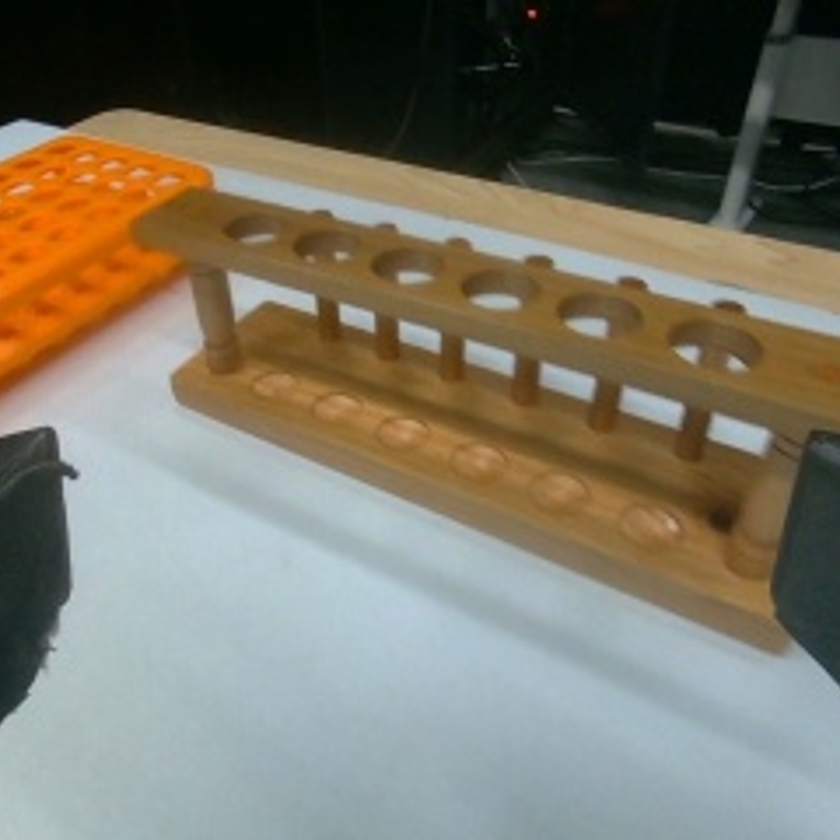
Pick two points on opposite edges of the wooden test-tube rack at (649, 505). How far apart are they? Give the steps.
Actual span ≈ 9.1 cm
Opposite edges: (464, 520), (541, 259)
Span in the image = √((541 − 464)² + (520 − 259)²) = 272 px
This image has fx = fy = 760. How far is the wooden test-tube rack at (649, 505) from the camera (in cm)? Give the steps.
Distance = focal length × actual span / span in the image = 760 × 9.1 / 272 = 25.4 cm
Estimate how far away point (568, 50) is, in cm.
197.4
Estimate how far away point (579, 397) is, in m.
0.301
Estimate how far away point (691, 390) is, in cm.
18.8
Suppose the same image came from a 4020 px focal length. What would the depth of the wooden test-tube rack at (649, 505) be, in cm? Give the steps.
Distance = focal length × actual span / span in the image = 4020 × 9.1 / 272 = 134.5 cm
